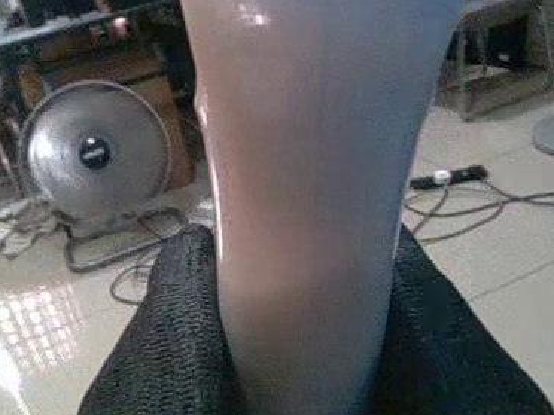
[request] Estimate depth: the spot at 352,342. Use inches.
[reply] 2.6 in
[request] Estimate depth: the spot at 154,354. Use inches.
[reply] 2.5 in
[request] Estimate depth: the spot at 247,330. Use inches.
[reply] 2.5 in
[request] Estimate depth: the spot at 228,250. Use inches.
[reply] 2.5 in
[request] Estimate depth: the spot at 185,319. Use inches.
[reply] 2.6 in
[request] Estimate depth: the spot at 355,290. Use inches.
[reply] 2.5 in
